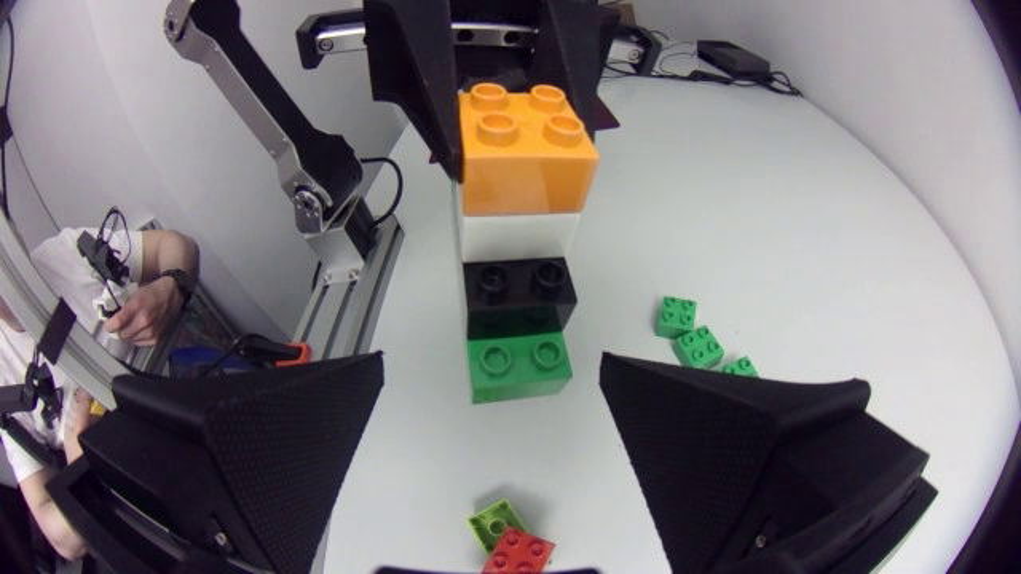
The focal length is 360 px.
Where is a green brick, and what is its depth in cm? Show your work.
Position in the image: (519, 365)
Edge pixels: (469, 372), (568, 362)
Apparent span = √((568 - 469)² + (372 - 362)²) = 100 px
Actual span ≈ 3.0 cm
Depth = focal length · actual span / apparent span = 360 · 3.0 / 100 = 10.8 cm
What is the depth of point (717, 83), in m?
0.671
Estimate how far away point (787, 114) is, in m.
0.519
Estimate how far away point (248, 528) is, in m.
0.040
